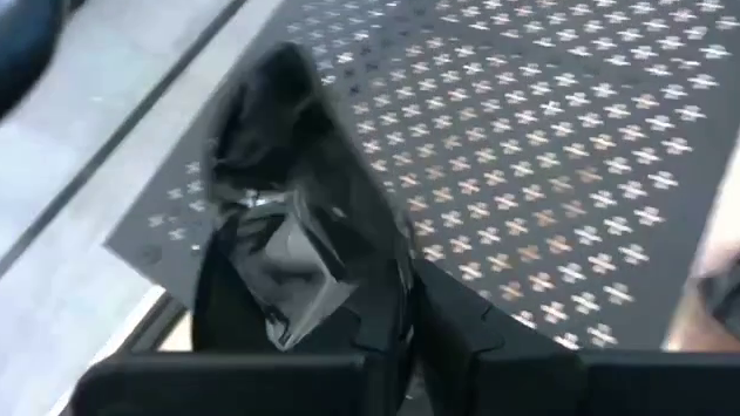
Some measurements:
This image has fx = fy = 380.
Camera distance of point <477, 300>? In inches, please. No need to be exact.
Approximately 3in.
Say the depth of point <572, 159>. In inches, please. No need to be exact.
It's about 6in away.
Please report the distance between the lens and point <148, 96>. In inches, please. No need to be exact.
The depth is 69in.
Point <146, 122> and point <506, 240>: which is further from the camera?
Point <146, 122> is more distant.
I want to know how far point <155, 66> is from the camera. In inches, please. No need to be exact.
Close to 71in.
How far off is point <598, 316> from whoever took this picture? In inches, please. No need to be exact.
5in or so.
